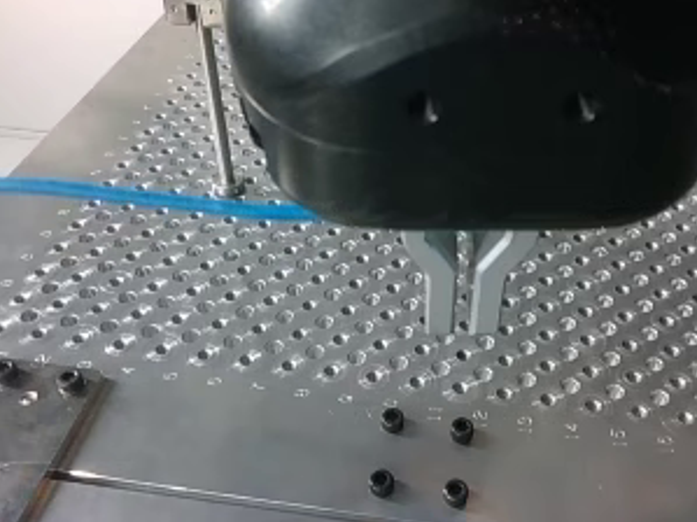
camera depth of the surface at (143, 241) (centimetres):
40.2
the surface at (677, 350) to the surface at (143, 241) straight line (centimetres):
28.6
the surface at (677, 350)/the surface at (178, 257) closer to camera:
surface at (677, 350)
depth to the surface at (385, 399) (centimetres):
31.7
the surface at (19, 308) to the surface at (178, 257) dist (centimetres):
7.9
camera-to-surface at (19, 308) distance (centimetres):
36.3
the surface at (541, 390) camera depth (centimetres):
31.8
